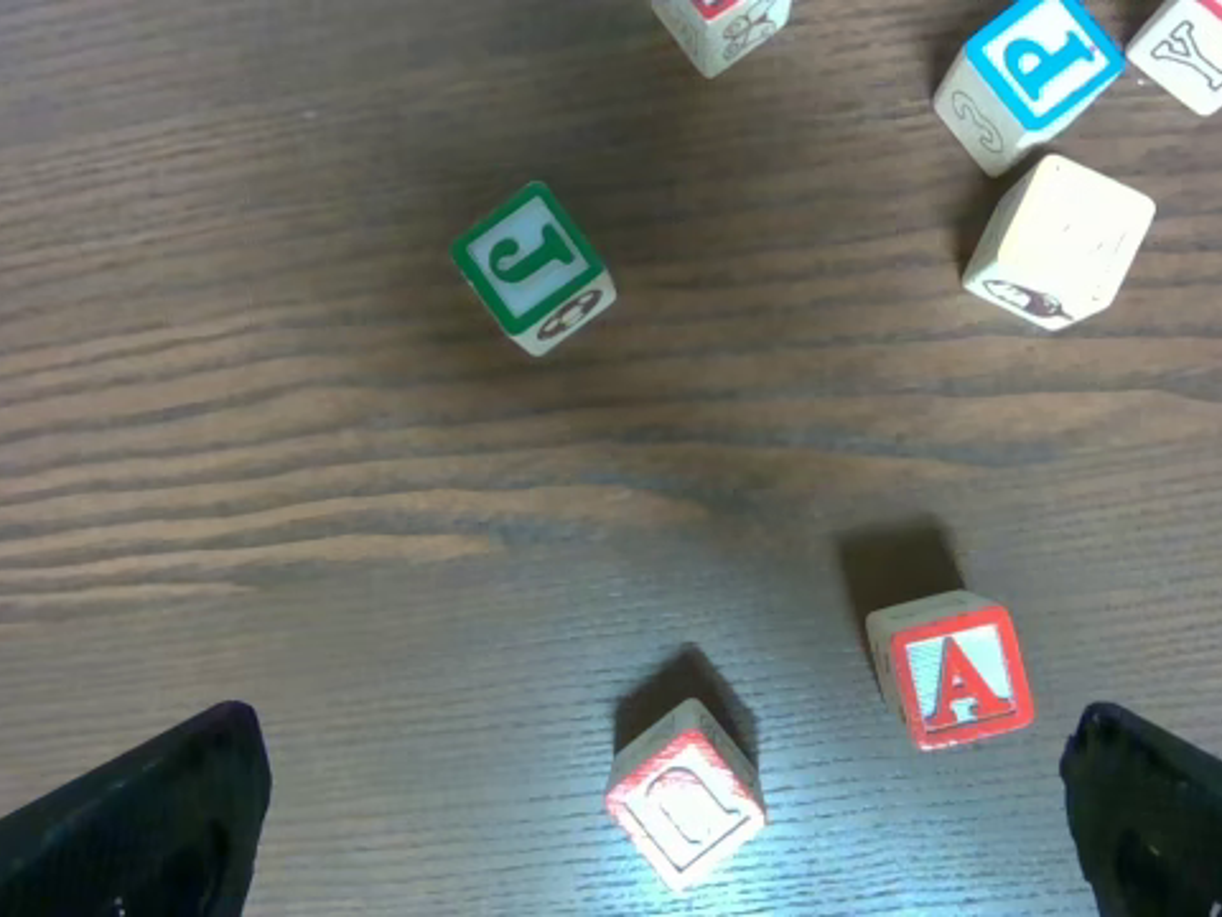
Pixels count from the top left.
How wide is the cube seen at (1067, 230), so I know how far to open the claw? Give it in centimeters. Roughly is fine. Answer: That'd be about 3 cm.
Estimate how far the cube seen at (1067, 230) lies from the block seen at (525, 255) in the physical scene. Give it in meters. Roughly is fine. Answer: Approximately 0.13 m.
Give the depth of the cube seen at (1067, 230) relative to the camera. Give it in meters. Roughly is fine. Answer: The camera is 0.20 m from the cube seen at (1067, 230).
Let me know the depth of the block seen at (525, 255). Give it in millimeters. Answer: Roughly 204 mm from the viewpoint.
